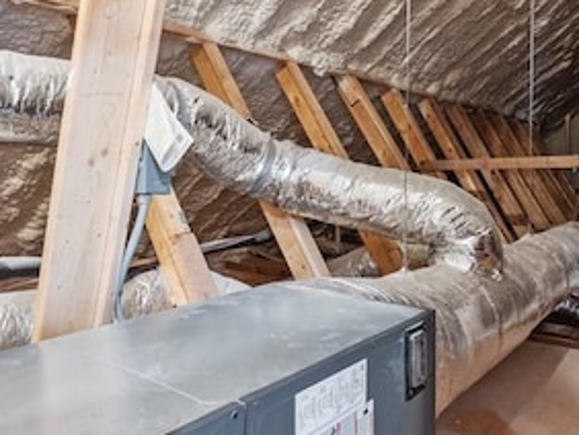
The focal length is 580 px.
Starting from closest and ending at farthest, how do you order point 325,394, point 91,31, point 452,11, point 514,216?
point 325,394
point 91,31
point 452,11
point 514,216

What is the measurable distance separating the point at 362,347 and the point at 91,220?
0.47 meters

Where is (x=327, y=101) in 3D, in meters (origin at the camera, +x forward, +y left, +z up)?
(2.71, -0.18, 0.55)

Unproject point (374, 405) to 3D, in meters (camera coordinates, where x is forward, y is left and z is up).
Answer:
(0.73, -0.11, -0.23)

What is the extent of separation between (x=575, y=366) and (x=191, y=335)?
201cm

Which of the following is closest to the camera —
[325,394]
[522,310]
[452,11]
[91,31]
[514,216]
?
[325,394]

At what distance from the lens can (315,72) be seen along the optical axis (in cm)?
237

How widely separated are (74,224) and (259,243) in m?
2.21

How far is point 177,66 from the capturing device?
76.6 inches

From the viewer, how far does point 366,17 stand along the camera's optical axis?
7.38 ft

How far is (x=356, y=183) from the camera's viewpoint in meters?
1.68

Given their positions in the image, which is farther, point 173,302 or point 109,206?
point 173,302

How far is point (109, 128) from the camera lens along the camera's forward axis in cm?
91

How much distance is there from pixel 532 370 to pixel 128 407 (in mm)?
2038

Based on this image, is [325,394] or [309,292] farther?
[309,292]

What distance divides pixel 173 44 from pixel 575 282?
5.47ft

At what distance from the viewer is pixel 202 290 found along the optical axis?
1.28 meters

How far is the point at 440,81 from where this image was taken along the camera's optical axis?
3.23 meters

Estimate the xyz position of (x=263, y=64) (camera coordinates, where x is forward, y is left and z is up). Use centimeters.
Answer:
(219, 10, 59)

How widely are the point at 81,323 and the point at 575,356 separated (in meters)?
2.13

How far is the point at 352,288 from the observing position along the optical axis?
1167mm

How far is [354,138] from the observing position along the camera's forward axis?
10.4ft

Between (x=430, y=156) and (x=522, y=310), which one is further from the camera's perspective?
(x=430, y=156)
